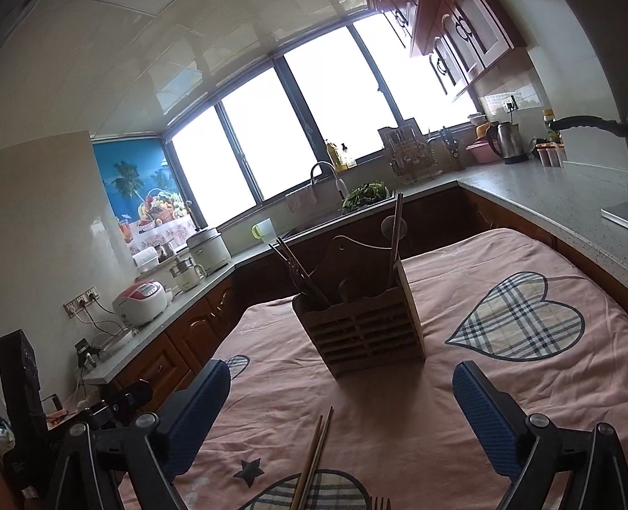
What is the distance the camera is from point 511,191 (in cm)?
67.9

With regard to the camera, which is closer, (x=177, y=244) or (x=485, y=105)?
(x=485, y=105)

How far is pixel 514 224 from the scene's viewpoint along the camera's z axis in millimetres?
641

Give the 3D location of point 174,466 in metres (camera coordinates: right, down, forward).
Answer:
(-0.046, 0.063, 0.060)

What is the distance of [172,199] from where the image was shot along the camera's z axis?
2.370m

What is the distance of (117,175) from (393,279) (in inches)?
93.40

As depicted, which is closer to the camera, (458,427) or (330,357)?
(458,427)

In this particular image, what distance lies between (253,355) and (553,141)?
4.514 ft

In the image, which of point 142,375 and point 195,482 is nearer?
point 195,482

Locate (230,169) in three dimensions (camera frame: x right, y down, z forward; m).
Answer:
(-0.771, -0.791, 2.402)

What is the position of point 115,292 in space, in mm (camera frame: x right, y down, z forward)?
(-1275, 197, 1439)

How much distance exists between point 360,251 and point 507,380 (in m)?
0.253

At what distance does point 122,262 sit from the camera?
5.158 ft

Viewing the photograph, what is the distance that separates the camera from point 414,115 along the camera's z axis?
1860mm

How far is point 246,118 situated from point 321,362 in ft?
7.696

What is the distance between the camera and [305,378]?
1.374ft

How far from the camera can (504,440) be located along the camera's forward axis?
56mm

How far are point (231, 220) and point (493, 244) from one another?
7.493ft

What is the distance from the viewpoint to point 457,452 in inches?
7.18

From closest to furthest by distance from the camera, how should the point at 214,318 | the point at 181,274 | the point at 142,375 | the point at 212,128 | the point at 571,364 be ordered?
the point at 571,364, the point at 142,375, the point at 214,318, the point at 181,274, the point at 212,128

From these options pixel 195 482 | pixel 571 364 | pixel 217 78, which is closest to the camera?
pixel 571 364

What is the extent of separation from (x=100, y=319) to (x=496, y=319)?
180.5cm

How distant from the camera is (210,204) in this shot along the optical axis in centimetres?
257.0
